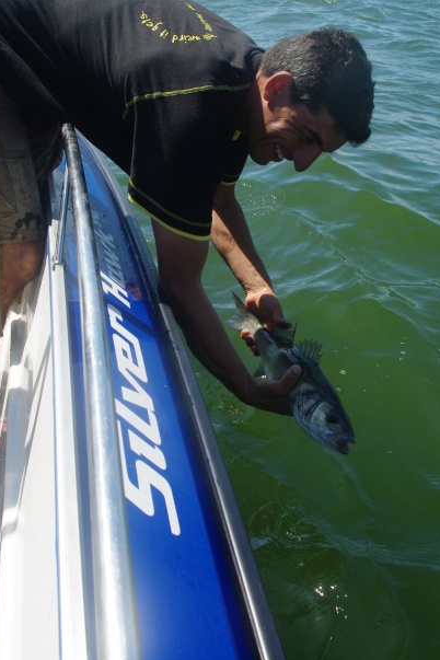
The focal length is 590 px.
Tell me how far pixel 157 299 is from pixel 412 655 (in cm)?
200

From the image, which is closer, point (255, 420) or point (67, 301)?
point (67, 301)

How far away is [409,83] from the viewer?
1034cm

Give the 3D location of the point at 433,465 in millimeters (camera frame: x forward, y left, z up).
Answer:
(3536, -1289, -818)

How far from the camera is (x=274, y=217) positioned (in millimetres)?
6378

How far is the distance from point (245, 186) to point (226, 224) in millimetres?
3736

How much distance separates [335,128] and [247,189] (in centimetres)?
467

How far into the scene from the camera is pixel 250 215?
252 inches

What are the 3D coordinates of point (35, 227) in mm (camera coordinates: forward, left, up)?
(2528, 797, 444)

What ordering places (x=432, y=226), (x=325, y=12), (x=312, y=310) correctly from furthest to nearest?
(x=325, y=12)
(x=432, y=226)
(x=312, y=310)

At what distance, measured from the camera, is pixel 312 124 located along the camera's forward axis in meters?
2.32

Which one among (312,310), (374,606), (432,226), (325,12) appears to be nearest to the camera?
(374,606)

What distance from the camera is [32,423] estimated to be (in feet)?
7.50

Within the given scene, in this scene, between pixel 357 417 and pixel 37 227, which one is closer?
pixel 37 227

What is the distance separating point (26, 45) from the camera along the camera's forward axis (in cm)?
221

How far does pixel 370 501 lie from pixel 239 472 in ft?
2.48

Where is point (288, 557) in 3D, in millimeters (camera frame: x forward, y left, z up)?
(2977, -348, -1157)

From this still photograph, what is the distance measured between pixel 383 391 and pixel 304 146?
85.3 inches

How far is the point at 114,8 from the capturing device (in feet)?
7.14

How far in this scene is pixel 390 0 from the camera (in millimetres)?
17964

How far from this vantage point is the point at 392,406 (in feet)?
12.9

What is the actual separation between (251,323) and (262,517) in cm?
108
